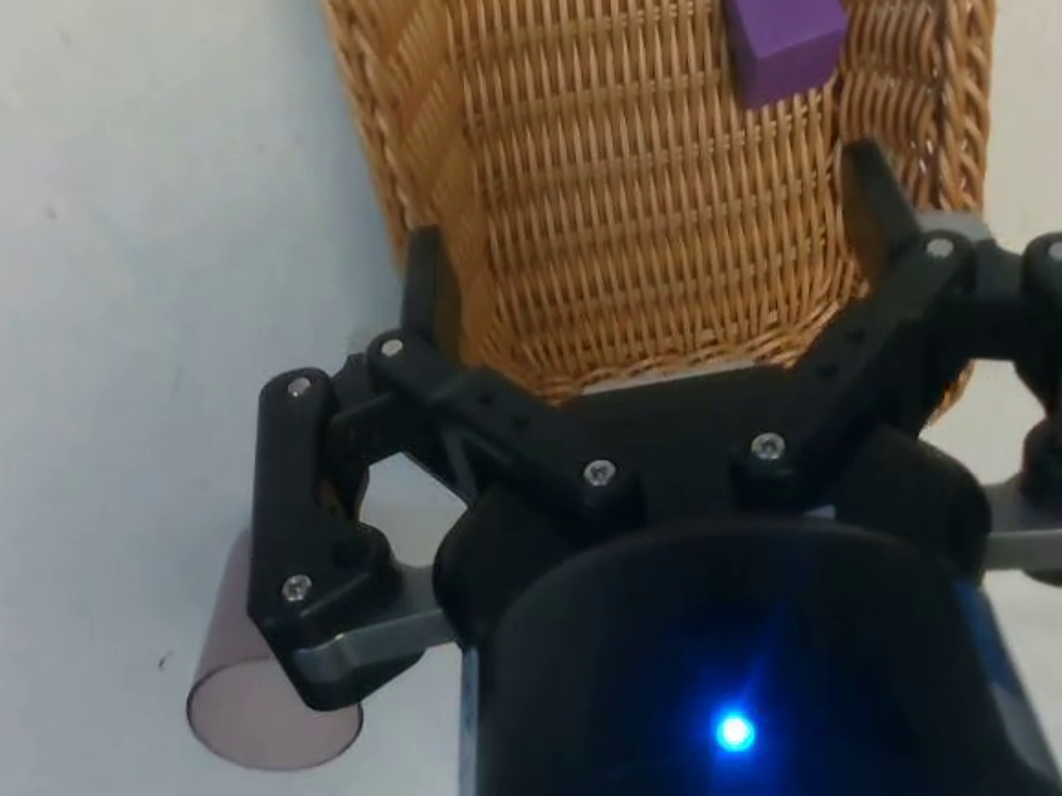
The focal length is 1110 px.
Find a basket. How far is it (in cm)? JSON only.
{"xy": [641, 226], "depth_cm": 41.0}
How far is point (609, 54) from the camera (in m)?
0.376
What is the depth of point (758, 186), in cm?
40.2
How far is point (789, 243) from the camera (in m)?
0.418
